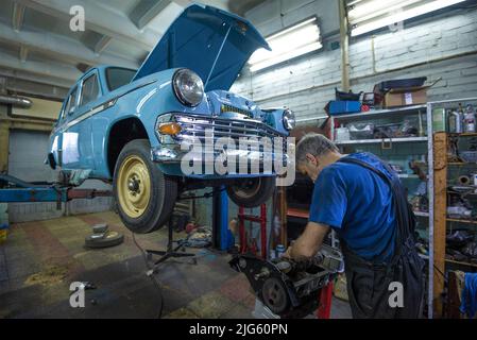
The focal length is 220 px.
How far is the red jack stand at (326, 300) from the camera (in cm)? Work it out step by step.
Endpoints: (329, 281), (325, 318)
Real size ≈ 30.4 cm
Size in the image = √((329 - 325)² + (318 - 281)²) = 37 px
Distance from the camera = focal length × real size / size in the image = 220 × 30.4 / 37 = 180.8 cm
